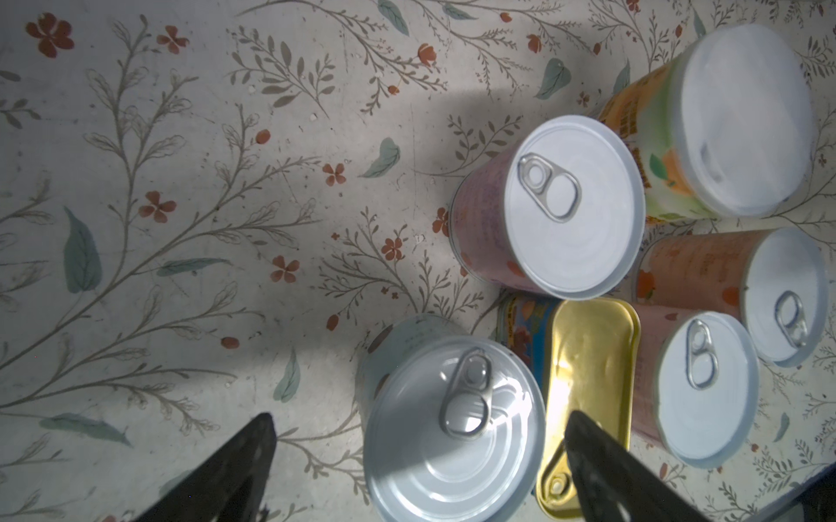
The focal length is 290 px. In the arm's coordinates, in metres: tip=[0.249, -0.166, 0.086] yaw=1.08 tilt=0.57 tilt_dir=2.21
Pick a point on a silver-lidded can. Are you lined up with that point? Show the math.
Silver-lidded can: at (454, 425)
Spot straight below the gripper: (405, 410)
Offset right in the picture: about 0.019 m
Offset up in the picture: about -0.008 m
Picture right, in the arm's axes = (cos(yaw), sin(yaw)) = (cos(1.08), sin(1.08)) = (0.471, 0.882)
Picture up, in the arm's axes = (-sin(yaw), cos(yaw)) = (-0.882, 0.471)
Move = offset right * picture right + offset up * picture up = 0.019 * (0.471, 0.882) + (-0.008) * (-0.882, 0.471) = (0.016, 0.013) m
New position = tip + move = (0.249, -0.166) + (0.016, 0.013) = (0.265, -0.153) m
Distance to move = sqrt(0.016^2 + 0.013^2) = 0.021 m
Lined up (within 0.02 m)? 0.021 >= 0.02, so no
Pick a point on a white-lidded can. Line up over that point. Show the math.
White-lidded can: at (695, 383)
Spot straight below the gripper: (405, 410)
Offset right in the picture: about 0.151 m
Offset up in the picture: about -0.005 m (measured in the arm's xy plane; from this camera angle, the point appears above the landing spot)
Picture right, in the arm's axes = (cos(yaw), sin(yaw)) = (cos(1.08), sin(1.08)) = (0.471, 0.882)
Picture up, in the arm's axes = (-sin(yaw), cos(yaw)) = (-0.882, 0.471)
Move = offset right * picture right + offset up * picture up = 0.151 * (0.471, 0.882) + (-0.005) * (-0.882, 0.471) = (0.076, 0.131) m
New position = tip + move = (0.249, -0.166) + (0.076, 0.131) = (0.325, -0.035) m
Distance to move = sqrt(0.076^2 + 0.131^2) = 0.151 m
Lined up before moving (within 0.02 m)? 0.151 >= 0.02, so no
